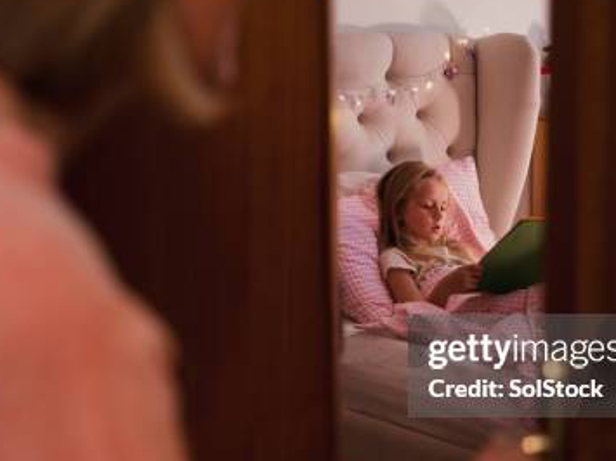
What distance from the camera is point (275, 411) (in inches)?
41.9

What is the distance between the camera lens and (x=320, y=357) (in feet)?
3.57

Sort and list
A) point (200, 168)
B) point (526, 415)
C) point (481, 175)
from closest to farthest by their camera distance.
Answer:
point (200, 168)
point (526, 415)
point (481, 175)

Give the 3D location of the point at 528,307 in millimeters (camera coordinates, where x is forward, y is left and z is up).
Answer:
(2452, -535, -188)

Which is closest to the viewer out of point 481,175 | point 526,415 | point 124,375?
point 124,375

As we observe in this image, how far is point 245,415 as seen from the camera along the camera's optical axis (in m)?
1.05

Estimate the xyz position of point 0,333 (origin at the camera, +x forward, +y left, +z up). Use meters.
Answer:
(0.47, 0.14, -0.05)

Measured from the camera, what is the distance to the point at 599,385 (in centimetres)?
93

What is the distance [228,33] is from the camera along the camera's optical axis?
722 millimetres

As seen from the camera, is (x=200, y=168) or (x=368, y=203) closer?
(x=200, y=168)

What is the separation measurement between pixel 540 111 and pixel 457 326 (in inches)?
60.8

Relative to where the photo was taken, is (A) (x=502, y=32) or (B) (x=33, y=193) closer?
(B) (x=33, y=193)

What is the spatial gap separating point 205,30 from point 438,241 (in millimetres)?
2351

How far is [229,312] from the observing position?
103 cm

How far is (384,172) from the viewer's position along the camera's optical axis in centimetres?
317

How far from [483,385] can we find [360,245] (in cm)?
81

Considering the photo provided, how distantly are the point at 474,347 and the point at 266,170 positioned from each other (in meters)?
1.20

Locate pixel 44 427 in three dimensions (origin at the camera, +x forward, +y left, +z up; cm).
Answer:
(48, 13, -9)

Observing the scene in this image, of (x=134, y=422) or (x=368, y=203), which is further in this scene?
(x=368, y=203)

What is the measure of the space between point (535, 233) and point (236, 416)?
5.19ft

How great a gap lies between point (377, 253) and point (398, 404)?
2.04 feet

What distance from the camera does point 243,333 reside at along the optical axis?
1.04 metres

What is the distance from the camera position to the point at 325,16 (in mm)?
1054
